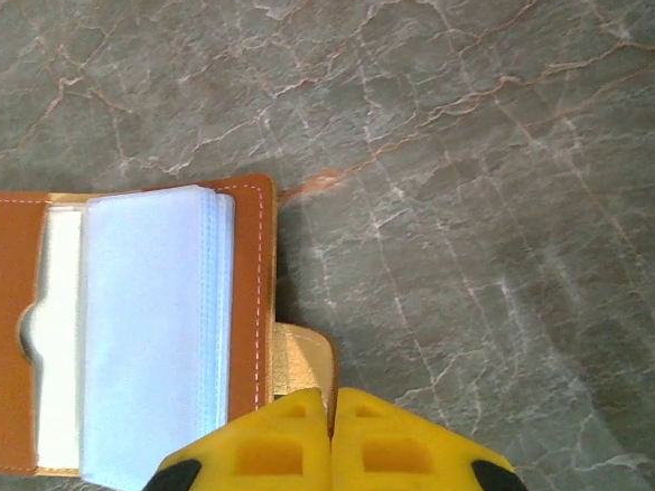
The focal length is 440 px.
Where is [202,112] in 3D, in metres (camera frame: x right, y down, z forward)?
(-0.043, -0.045, 0.149)

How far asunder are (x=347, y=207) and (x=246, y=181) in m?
0.03

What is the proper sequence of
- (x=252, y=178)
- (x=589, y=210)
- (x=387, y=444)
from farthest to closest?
1. (x=252, y=178)
2. (x=589, y=210)
3. (x=387, y=444)

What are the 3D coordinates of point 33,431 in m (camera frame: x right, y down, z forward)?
(-0.106, 0.067, 0.157)

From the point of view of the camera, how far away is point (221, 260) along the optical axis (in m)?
0.12

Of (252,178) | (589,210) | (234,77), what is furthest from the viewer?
(234,77)

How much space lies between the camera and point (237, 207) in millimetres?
124

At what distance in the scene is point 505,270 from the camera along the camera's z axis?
0.10m

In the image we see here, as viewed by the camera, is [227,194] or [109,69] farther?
[109,69]

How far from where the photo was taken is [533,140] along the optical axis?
104mm

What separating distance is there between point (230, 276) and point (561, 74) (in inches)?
3.89

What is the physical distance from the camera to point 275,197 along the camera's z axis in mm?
134

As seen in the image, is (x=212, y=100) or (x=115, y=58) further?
(x=115, y=58)

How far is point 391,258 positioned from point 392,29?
0.210 ft

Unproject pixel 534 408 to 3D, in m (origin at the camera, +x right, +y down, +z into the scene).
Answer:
(0.048, 0.038, 0.101)

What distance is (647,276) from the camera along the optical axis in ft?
0.30

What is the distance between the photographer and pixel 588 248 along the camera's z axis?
9.8 cm

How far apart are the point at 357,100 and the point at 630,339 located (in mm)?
90

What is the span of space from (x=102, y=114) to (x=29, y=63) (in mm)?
57

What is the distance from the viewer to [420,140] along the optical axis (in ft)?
0.38

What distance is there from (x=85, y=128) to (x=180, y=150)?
0.05 metres

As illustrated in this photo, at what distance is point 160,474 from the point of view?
2.39 inches
